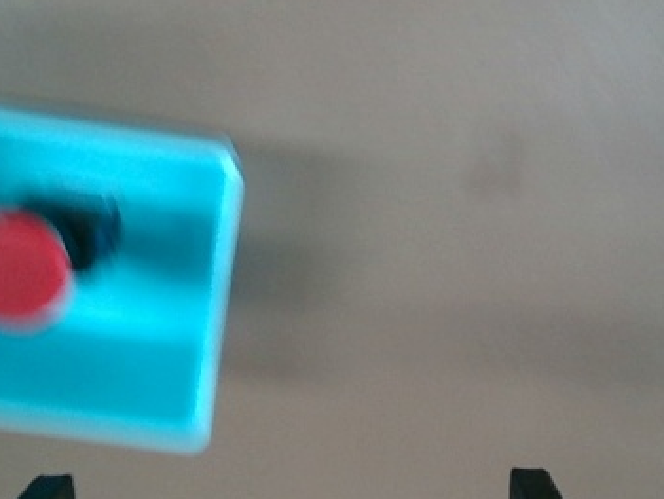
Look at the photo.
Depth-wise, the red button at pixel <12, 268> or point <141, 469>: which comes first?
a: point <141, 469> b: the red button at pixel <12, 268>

b

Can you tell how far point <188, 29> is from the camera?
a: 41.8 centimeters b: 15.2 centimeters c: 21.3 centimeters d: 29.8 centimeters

d

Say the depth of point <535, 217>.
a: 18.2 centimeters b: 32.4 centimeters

b

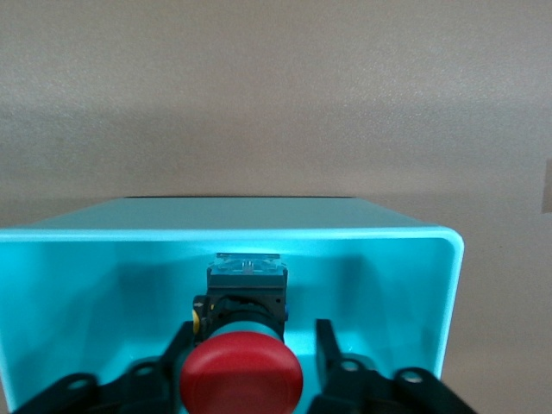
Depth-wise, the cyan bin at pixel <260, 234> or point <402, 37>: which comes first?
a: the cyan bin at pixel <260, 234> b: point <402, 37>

a

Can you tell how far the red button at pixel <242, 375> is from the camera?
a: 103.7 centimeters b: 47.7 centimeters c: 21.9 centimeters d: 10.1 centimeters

d

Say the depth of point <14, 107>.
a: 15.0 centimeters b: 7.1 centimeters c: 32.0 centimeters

a

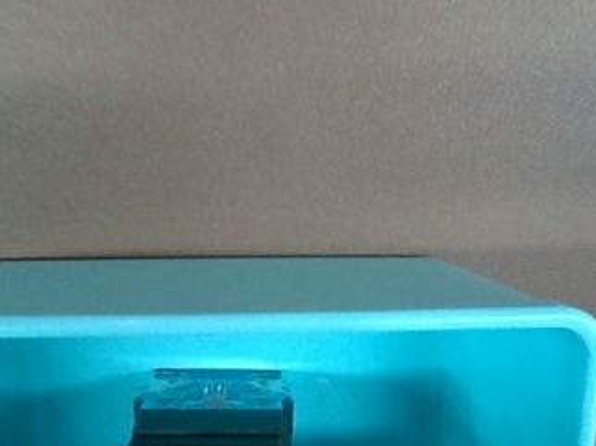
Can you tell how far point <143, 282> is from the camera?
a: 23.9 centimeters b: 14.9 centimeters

b

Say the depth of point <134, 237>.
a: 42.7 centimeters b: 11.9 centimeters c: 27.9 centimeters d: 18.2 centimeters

d

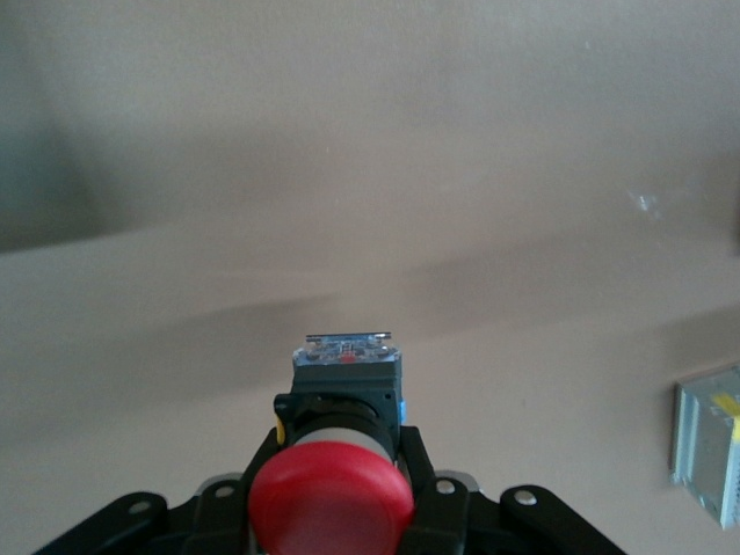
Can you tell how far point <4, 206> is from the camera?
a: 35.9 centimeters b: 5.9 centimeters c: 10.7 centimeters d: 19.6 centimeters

d

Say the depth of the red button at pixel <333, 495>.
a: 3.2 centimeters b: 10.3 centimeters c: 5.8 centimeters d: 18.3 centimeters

b

